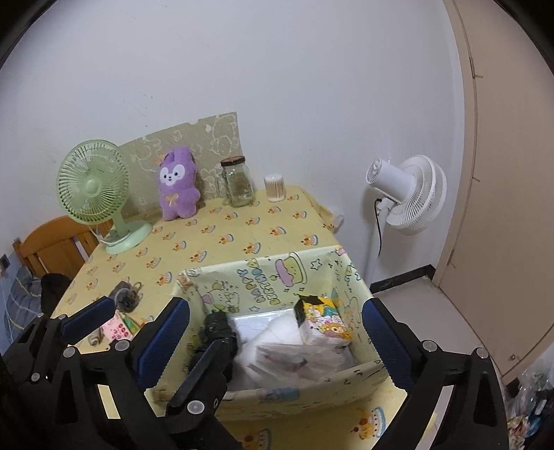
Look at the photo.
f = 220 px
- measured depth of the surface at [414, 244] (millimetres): 997
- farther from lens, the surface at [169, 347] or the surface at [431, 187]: surface at [431, 187]
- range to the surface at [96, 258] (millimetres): 476
